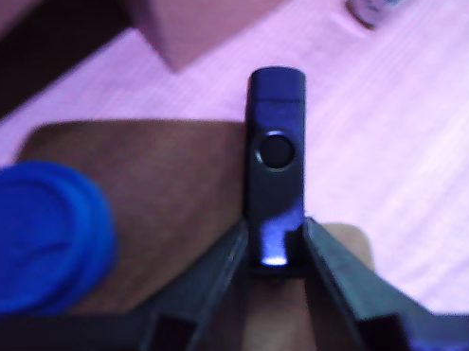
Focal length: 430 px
The actual length of the slim black USB drive is close to 68 mm.
From the image, the width of the slim black USB drive is estimated at 18 mm.
Comparing the slim black USB drive with the small round blue plastic cup, the object at greater depth is the slim black USB drive.
The camera sees the wooden table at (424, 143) at a depth of 155 mm.
